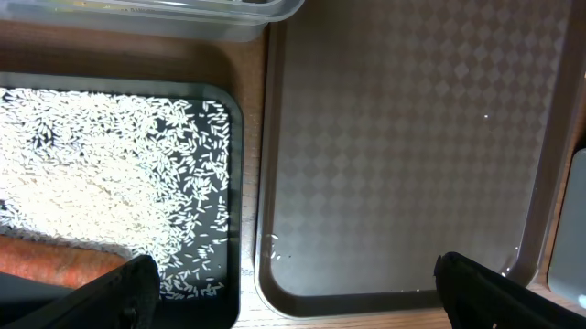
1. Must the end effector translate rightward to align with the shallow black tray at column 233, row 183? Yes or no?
No
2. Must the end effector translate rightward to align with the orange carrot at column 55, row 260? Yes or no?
No
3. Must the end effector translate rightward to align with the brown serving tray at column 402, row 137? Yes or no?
Yes
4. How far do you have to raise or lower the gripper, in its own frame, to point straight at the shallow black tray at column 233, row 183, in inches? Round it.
Move the gripper 2 inches down.
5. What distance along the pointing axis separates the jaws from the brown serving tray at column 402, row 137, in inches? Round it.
That'd be 7 inches.
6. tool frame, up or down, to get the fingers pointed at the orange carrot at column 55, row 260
To aim directly at the orange carrot at column 55, row 260, the end effector must shift, in its own frame, down.
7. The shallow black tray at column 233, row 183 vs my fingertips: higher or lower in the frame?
The shallow black tray at column 233, row 183 is higher in the frame.
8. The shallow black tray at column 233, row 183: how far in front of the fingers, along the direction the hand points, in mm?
About 140 millimeters.
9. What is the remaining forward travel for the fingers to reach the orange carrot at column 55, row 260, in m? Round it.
0.09 meters.
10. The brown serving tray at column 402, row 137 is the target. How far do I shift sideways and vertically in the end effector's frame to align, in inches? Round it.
Move the gripper 4 inches right and 1 inch down.
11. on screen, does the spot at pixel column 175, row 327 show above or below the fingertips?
In the photo, the spot at pixel column 175, row 327 is below the fingertips.
